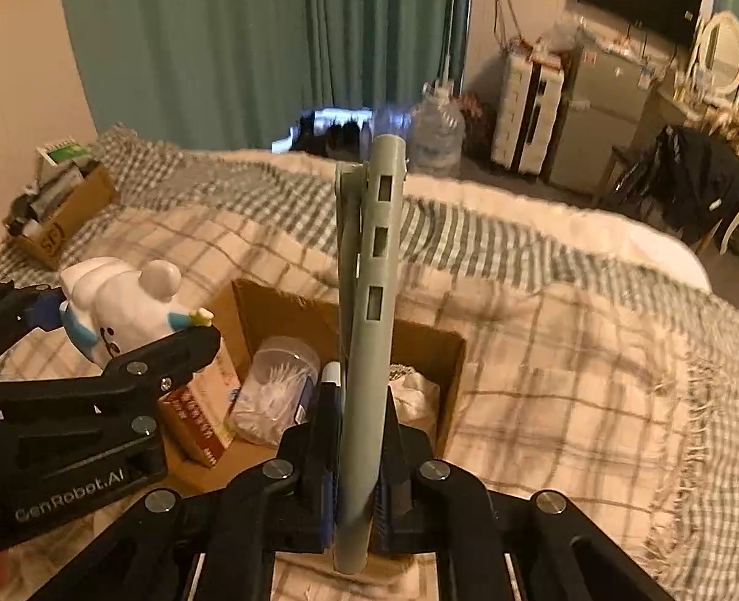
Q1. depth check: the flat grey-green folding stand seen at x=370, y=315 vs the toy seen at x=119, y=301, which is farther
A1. the toy

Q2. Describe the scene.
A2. Black gripper jaws hold a flat grey-green object upright over an open cardboard box on a bed with checked covers. The box holds a clear tub of cotton swabs and a carton, and another gripper at the left holds a white toy figure. Behind the bed are a green curtain, large clear water bottles, a white suitcase and a small fridge.

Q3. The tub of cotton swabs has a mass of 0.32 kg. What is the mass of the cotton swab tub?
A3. The cotton swab tub has a mass of 0.32 kg.

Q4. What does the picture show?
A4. A gripper holds a slim grey-green object above a cardboard box of small items on a bed in a cluttered room.

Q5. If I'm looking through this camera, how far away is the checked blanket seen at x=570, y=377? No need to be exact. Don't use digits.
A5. thirty-four centimetres

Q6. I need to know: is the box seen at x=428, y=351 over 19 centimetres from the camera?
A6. yes

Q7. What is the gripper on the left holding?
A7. A white toy figure

